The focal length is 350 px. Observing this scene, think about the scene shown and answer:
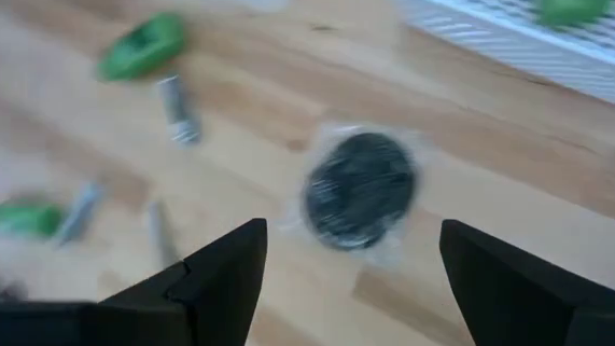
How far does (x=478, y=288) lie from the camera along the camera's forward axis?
8.3 cm

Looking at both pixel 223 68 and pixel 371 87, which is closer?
pixel 371 87

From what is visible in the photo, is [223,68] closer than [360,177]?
No

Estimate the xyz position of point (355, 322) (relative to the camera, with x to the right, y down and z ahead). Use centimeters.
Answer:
(3.9, 12.1, 27.9)

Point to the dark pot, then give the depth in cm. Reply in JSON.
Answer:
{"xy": [360, 189], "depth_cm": 27.4}

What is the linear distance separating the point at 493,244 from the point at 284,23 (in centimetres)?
27.2

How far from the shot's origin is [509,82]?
0.23 meters

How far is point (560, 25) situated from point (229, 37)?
0.851 ft

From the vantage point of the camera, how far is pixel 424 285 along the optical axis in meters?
0.26

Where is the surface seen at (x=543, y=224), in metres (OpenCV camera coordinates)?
(0.159, 0.035, 0.226)

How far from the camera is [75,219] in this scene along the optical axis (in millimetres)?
393

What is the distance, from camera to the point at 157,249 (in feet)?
1.18

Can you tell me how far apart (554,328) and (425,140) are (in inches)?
8.23

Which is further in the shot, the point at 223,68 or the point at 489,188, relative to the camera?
the point at 223,68

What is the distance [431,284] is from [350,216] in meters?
0.08

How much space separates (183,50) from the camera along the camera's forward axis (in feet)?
1.13

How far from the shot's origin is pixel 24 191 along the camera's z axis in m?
0.45

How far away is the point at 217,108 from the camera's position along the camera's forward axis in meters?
0.33
